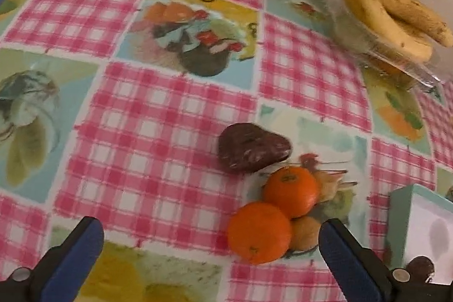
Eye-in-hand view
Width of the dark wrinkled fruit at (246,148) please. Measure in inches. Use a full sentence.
The true width of the dark wrinkled fruit at (246,148) is 1.2 in.
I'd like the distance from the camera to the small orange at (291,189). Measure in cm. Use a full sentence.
The z-distance from the camera to the small orange at (291,189) is 15.8 cm.
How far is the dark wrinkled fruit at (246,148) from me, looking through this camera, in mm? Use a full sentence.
Along the camera's viewing axis, the dark wrinkled fruit at (246,148) is 163 mm out.
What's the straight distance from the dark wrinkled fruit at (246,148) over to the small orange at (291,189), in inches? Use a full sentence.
The actual distance between the dark wrinkled fruit at (246,148) and the small orange at (291,189) is close to 1.5 in.
